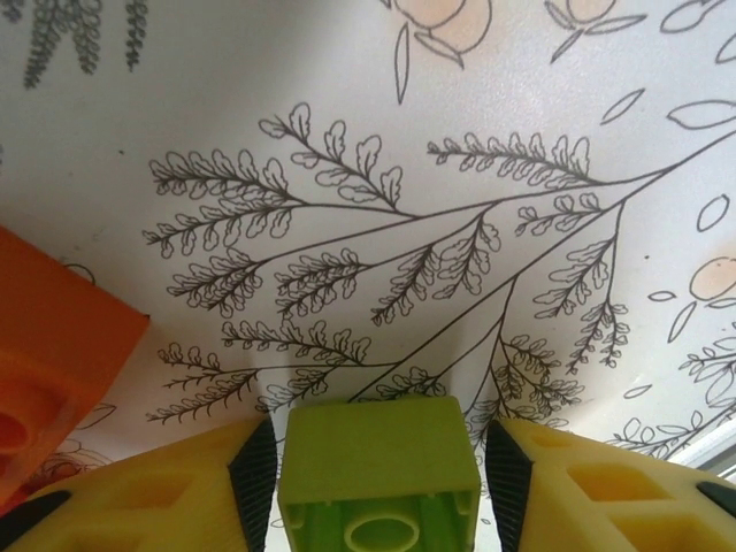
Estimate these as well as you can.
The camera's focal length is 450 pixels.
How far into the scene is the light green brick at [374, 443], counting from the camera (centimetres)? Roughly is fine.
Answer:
around 8 cm
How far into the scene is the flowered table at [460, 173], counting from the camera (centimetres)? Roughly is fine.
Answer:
around 7 cm
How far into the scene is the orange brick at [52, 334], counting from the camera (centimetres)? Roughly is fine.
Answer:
around 6 cm
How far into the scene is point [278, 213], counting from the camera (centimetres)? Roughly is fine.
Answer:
around 7 cm
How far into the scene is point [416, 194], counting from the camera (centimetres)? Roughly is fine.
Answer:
around 7 cm
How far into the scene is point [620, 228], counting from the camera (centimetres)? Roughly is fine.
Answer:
around 7 cm
